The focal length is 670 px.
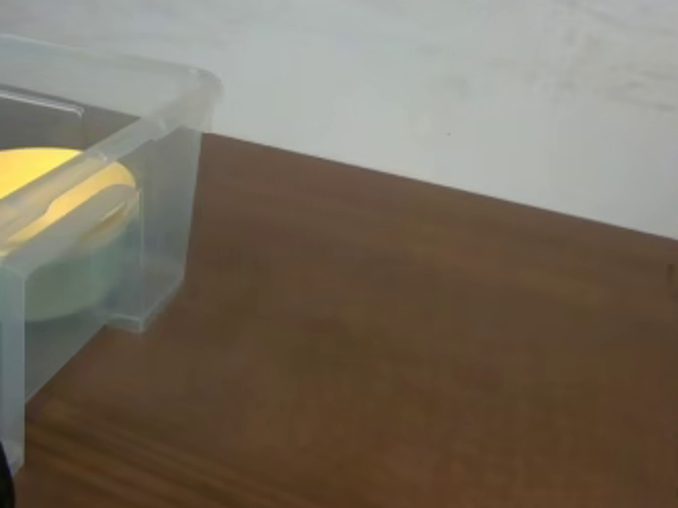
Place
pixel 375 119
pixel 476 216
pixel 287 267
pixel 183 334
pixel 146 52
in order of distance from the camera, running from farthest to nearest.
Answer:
pixel 146 52
pixel 375 119
pixel 476 216
pixel 287 267
pixel 183 334

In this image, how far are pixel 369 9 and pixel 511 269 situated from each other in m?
0.258

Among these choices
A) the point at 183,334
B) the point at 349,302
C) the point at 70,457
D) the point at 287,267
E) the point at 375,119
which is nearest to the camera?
the point at 70,457

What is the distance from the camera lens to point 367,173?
628 mm

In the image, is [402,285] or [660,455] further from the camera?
[402,285]

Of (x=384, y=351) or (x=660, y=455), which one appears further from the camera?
(x=384, y=351)

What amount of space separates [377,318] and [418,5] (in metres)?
0.289

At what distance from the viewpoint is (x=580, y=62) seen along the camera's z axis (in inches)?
21.38

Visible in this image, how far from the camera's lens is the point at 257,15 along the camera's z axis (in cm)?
60.7

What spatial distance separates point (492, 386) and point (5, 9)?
24.82 inches

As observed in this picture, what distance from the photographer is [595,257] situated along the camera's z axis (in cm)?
53.9

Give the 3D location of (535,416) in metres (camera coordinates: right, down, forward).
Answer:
(0.108, 0.089, 0.371)

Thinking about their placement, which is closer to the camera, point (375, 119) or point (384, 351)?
point (384, 351)

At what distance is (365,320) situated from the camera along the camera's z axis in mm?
429

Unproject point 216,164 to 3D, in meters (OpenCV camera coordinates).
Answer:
(-0.113, -0.082, 0.606)

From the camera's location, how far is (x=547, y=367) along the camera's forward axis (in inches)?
16.15

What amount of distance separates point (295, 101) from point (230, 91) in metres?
0.069

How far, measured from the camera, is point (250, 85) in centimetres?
64.1

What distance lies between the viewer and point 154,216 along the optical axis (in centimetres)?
35.9

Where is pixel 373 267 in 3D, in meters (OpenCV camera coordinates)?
(0.025, 0.009, 0.485)

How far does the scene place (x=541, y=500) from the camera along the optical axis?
0.322m

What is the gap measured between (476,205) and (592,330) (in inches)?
7.18

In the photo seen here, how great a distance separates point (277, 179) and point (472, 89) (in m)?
0.190
